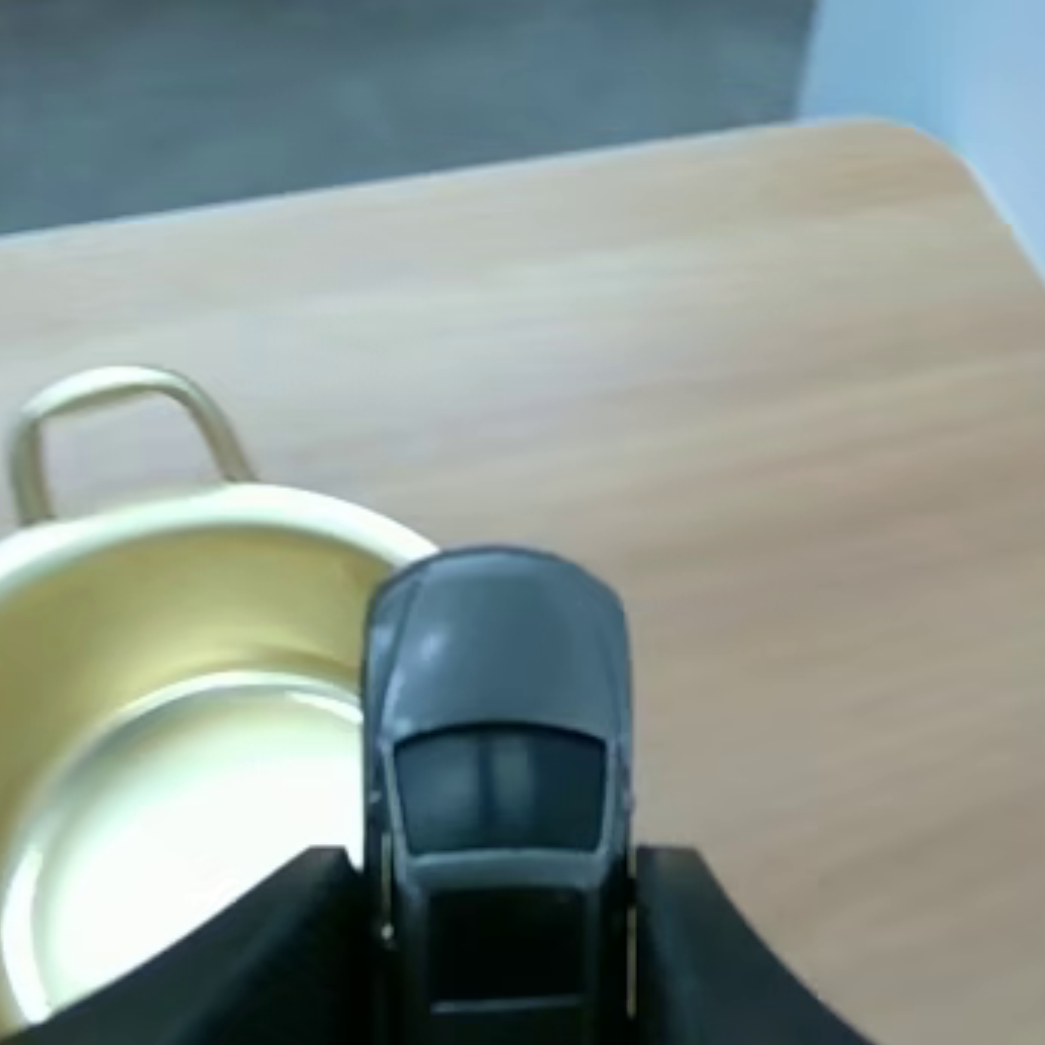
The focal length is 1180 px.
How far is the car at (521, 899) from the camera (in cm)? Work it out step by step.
Real size ≈ 2.3 cm
Edges: (372, 898), (629, 900)
Size in the image = √((629 − 372)² + (900 − 898)²) = 257 px
Depth = focal length × real size / size in the image = 1180 × 2.3 / 257 = 10.6 cm
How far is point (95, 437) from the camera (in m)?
0.39
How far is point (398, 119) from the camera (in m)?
1.54
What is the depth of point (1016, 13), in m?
0.44
